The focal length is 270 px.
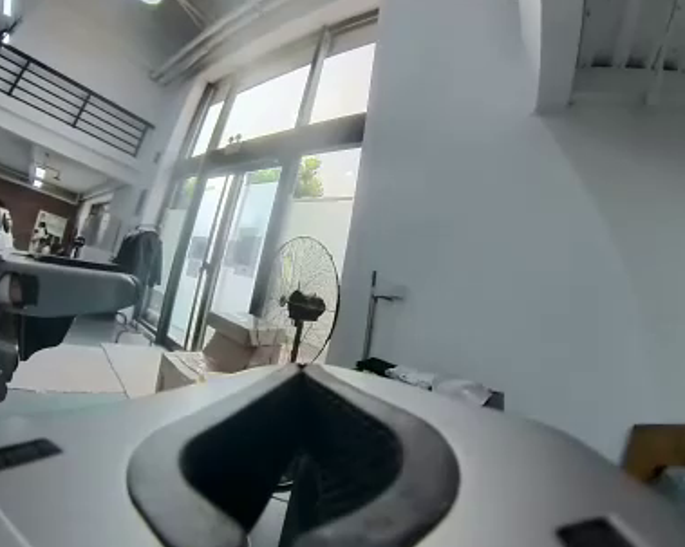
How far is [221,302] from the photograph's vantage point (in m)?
2.853

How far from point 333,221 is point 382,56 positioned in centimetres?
155.0

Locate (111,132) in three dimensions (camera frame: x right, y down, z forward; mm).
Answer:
(-4400, -2605, 3670)

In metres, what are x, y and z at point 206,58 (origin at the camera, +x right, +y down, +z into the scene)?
(-2.464, -4.001, 3.756)

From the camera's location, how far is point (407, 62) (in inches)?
72.16

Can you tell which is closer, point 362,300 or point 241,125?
point 362,300

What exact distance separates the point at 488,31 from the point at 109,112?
6.096m

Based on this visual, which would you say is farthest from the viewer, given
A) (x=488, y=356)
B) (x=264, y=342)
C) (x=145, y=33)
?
(x=145, y=33)

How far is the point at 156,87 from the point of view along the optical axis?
13.746 ft

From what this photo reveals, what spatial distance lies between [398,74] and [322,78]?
1.411m

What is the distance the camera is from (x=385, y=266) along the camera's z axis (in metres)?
1.685

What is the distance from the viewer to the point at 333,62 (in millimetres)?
2786

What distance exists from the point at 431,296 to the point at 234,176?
2.785 metres

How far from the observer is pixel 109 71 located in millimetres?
3229

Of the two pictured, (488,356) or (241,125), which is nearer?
(488,356)

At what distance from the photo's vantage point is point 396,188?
173.1 cm

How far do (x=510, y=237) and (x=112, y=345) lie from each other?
384.9 cm

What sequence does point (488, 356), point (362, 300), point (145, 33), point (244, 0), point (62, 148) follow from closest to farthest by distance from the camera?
point (488, 356)
point (362, 300)
point (244, 0)
point (62, 148)
point (145, 33)

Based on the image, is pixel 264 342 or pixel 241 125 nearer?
pixel 264 342

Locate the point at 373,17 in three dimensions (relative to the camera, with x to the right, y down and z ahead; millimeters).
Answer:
(499, -3166, 2560)

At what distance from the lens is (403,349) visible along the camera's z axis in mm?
1557

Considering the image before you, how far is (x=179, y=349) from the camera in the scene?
3014 millimetres

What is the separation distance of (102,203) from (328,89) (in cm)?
547.6
